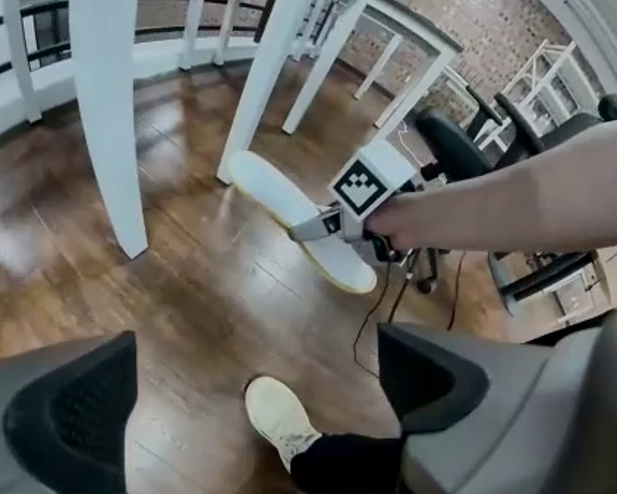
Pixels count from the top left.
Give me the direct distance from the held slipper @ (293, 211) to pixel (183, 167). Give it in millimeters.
520 millimeters.
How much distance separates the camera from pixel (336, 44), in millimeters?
717 millimeters.
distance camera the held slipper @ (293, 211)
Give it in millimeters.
388 millimeters.
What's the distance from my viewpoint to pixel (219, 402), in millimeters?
423 millimeters.
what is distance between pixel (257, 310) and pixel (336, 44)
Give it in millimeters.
1043 millimeters.
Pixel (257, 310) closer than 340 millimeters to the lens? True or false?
False.
